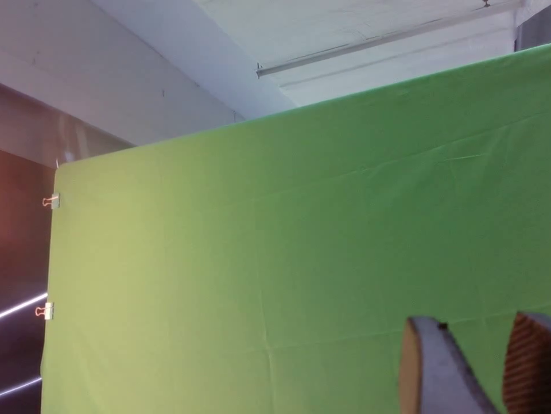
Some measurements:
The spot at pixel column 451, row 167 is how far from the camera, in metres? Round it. Depth: 0.80 m.
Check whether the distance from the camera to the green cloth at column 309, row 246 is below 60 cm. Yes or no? no
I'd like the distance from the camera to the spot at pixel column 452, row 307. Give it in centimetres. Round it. 75 cm or so.
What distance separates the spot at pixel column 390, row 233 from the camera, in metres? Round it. 0.81 m, roughly.
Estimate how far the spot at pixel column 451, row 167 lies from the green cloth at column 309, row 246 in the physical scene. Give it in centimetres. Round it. Just about 26 cm.
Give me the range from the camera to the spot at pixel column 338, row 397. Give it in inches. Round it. 31 in from the camera.
